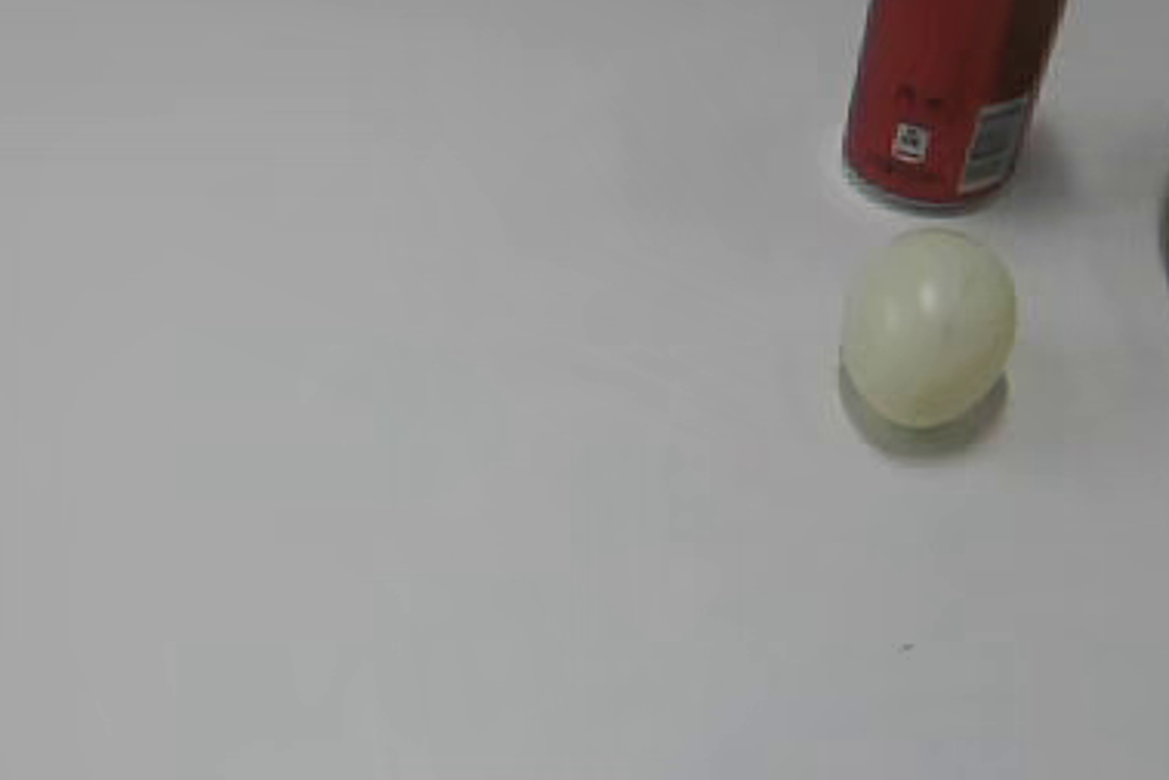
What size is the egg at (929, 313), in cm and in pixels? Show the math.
Real size ≈ 5.2 cm
Opposite edges: (929, 232), (929, 426)
Size in pixels = 426 - 232 = 194 px
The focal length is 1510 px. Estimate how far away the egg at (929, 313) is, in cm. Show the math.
Distance = focal length * real size / size in pixels = 1510 * 5.2 / 194 = 40.5 cm
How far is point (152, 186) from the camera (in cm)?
51.5
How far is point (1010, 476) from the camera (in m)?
0.409
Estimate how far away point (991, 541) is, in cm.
39.7
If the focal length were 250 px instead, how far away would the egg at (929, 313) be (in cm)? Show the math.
Distance = focal length * real size / size in pixels = 250 * 5.2 / 194 = 6.7 cm
